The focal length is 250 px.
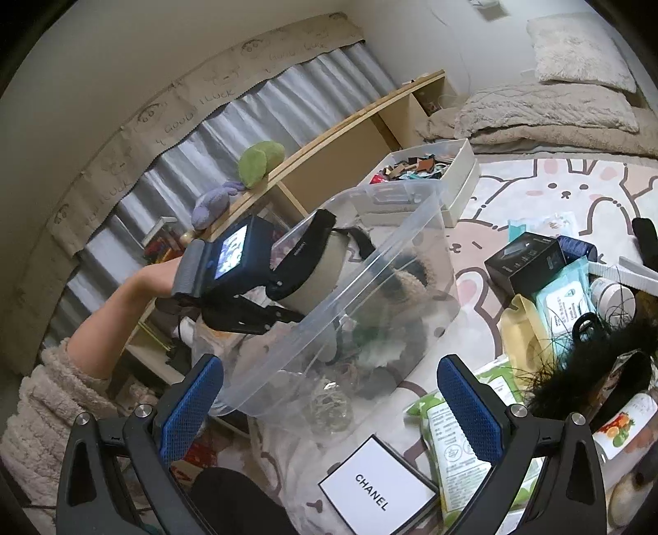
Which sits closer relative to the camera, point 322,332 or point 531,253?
point 322,332

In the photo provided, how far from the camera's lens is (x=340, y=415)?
30.1cm

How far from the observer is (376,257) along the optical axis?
229 millimetres

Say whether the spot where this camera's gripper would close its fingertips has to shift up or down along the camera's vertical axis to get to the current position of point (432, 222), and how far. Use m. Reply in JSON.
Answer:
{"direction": "up", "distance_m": 0.107}

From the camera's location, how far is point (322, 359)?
0.237 metres

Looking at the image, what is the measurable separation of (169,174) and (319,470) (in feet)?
3.408

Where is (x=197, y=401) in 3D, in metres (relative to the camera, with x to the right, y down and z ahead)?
(-0.051, 0.046, 0.081)

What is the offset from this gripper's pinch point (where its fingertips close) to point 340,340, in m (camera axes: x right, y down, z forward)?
(0.009, 0.019, 0.112)

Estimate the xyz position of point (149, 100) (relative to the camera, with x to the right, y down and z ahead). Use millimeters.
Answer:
(-745, -755, 635)

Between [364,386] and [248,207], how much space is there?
0.578 meters

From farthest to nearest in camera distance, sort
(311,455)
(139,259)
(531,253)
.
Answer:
(139,259)
(311,455)
(531,253)

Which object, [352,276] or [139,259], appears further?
[139,259]

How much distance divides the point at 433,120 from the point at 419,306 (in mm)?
901

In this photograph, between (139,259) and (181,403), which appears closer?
(181,403)

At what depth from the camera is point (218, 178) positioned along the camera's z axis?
2.898ft

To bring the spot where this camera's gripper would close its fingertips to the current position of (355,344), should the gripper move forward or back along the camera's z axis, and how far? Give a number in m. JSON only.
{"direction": "forward", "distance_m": 0.126}

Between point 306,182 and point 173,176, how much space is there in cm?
54.2

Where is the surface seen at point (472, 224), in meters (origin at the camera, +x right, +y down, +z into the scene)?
(0.320, -0.133, 0.499)

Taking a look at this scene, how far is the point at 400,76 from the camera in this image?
1031 mm

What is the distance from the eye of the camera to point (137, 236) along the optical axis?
31.16 inches

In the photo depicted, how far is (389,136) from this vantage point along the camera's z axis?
1081mm

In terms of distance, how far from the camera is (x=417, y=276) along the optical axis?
28.0cm

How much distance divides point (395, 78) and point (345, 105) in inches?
16.59

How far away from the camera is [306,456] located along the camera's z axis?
0.319 m

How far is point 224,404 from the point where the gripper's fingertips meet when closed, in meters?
0.135

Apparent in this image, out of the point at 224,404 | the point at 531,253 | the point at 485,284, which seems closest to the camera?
the point at 224,404

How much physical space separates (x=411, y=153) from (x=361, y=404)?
2.477 ft
